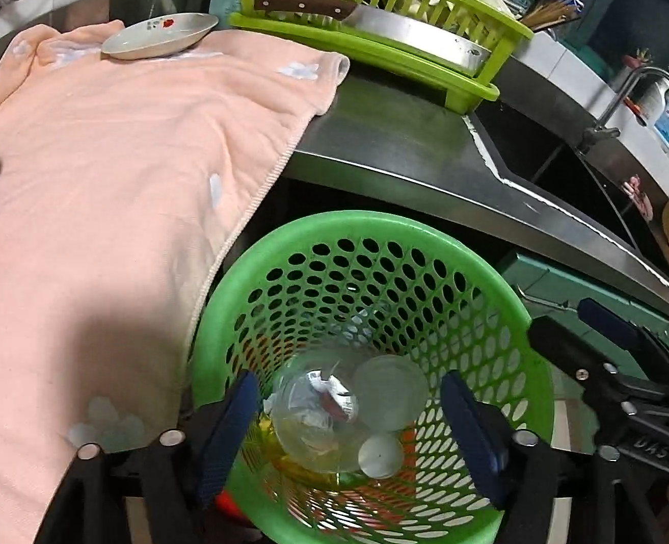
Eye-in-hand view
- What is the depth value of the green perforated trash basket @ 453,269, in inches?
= 10.8
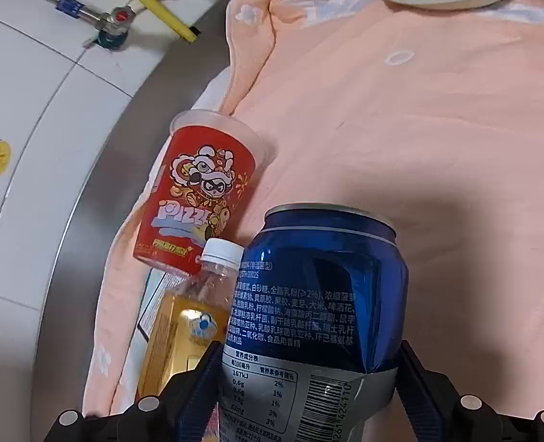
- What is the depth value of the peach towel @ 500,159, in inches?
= 5.1
